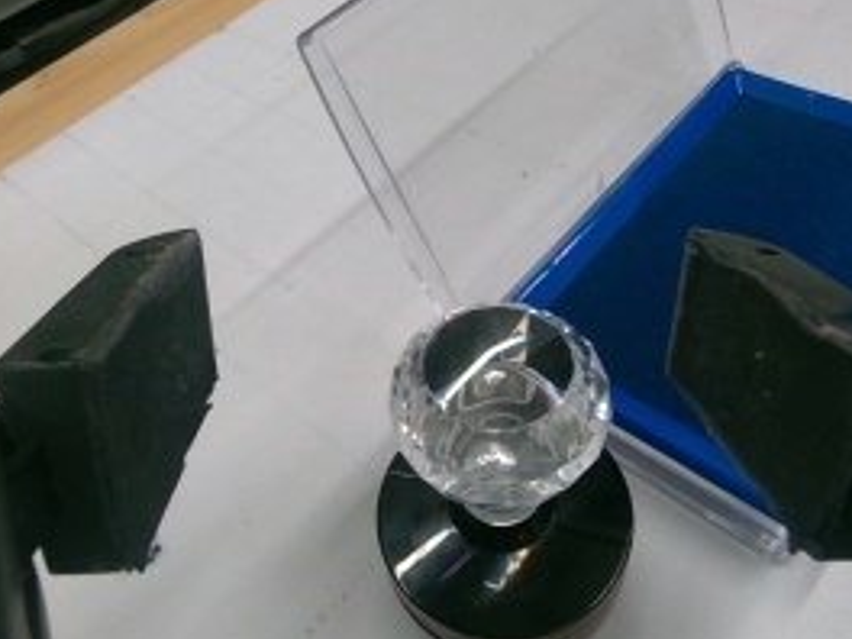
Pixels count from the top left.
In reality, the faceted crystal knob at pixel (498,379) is 3 centimeters wide.
